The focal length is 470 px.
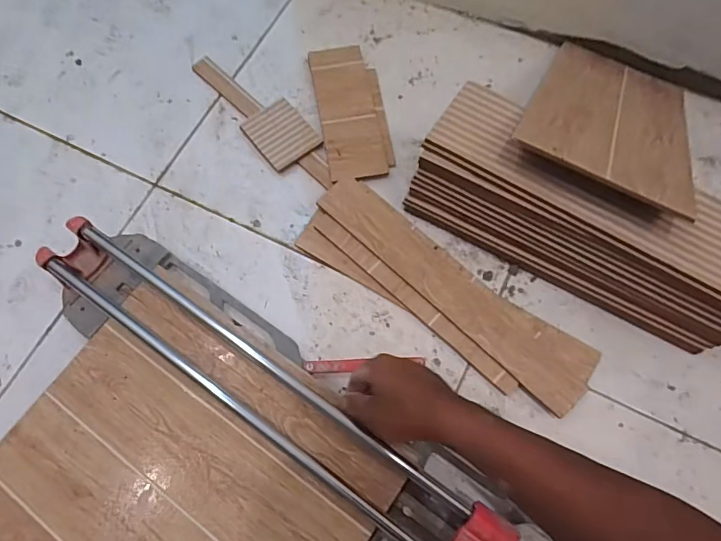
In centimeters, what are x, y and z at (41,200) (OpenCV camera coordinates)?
(-45.9, -9.8, 65.7)

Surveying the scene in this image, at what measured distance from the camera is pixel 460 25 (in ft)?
2.660

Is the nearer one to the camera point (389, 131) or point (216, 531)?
point (216, 531)

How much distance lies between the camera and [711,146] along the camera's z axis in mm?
729

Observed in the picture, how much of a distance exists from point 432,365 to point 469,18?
579mm

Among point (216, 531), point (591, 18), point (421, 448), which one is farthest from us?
point (591, 18)

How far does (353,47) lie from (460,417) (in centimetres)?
60.5

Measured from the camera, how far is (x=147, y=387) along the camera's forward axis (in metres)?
0.528

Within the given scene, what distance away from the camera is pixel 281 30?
2.626 feet

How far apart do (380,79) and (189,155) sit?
1.028 ft

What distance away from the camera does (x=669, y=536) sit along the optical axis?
289 mm

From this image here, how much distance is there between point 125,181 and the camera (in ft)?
2.217

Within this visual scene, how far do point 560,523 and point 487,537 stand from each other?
0.115 metres

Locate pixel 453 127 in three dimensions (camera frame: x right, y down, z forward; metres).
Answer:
(0.102, -0.158, 0.561)

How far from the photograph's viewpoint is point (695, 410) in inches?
22.43

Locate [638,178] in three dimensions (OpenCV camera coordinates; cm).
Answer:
(26.8, -8.6, 49.1)

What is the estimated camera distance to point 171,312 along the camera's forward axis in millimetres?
563

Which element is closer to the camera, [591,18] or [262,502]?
[262,502]

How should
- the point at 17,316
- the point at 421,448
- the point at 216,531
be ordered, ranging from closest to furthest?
the point at 216,531 → the point at 421,448 → the point at 17,316

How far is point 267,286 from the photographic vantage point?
2.015 feet

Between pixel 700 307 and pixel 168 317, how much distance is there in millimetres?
593

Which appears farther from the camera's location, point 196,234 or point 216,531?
point 196,234

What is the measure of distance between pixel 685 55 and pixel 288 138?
23.23 inches
